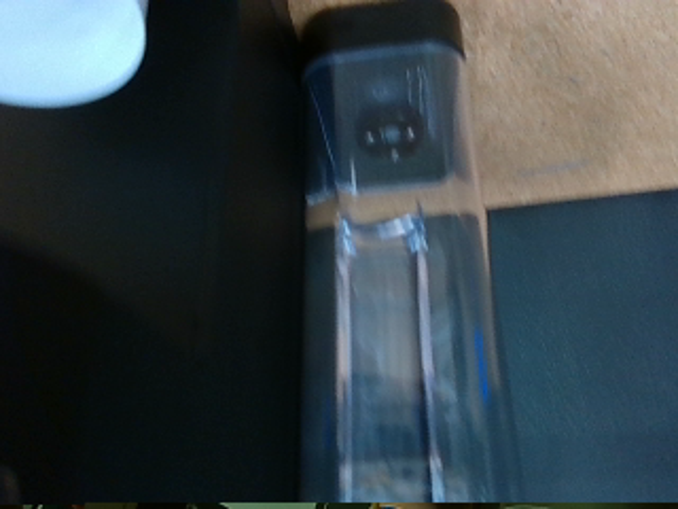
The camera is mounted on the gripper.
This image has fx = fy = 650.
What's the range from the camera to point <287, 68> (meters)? 0.280 m
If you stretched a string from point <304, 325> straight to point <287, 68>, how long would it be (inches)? 4.5 in
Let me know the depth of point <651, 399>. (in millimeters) 402 mm
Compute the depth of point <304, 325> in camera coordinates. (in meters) 0.241 m
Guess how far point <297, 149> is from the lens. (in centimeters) 27.6 cm
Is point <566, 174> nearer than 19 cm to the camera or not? nope
